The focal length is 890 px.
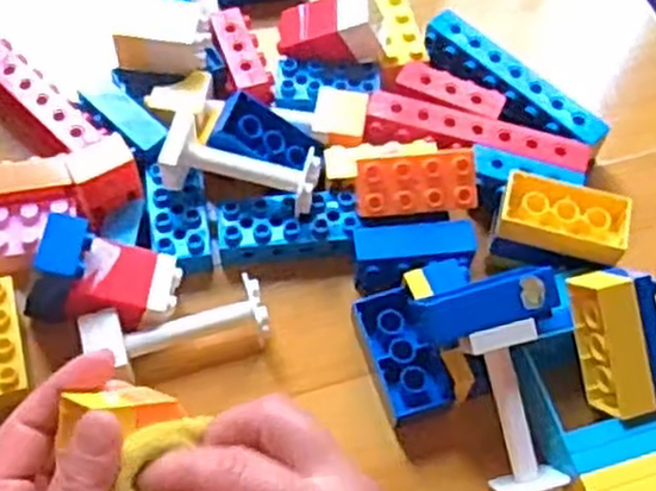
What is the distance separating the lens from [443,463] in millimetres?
451

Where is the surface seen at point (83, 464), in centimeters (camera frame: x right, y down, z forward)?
(-9.1, 8.1, 33.5)

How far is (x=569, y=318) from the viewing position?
1.452 feet

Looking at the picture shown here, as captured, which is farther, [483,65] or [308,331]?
[483,65]

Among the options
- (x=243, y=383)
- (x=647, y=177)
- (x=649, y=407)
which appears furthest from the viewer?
(x=647, y=177)

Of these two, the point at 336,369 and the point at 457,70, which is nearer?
the point at 336,369

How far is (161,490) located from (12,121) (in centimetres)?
28.5

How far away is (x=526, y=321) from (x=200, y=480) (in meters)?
0.17

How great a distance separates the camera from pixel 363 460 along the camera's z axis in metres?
0.45

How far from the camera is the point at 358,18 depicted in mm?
523

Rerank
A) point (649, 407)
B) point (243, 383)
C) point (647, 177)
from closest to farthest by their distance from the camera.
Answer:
1. point (649, 407)
2. point (243, 383)
3. point (647, 177)

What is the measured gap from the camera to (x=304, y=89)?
21.01 inches

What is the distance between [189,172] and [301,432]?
0.19 meters

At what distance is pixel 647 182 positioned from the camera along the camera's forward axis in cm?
52.7

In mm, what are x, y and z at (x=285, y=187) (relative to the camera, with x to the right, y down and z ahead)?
(-23, -32, 479)

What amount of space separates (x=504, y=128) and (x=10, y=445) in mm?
308

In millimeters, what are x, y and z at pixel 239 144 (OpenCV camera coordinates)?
(-49, -57, 489)

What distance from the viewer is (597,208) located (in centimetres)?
46.4

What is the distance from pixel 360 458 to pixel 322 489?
108 mm

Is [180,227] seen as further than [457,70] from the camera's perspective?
No

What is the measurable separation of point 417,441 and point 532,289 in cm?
10.0

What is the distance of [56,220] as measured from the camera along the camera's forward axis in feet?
1.42

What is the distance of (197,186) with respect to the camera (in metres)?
0.49
